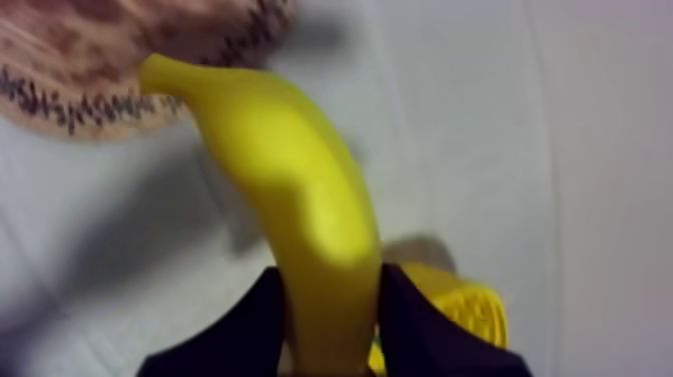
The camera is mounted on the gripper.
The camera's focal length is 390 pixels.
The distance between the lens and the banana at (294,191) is 10.4 cm.
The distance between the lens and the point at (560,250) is 46.4 cm.
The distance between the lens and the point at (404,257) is 36.6 cm.
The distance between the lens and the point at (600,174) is 37.8 cm.
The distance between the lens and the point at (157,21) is 24.0 cm.
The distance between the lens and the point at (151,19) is 23.8 cm.
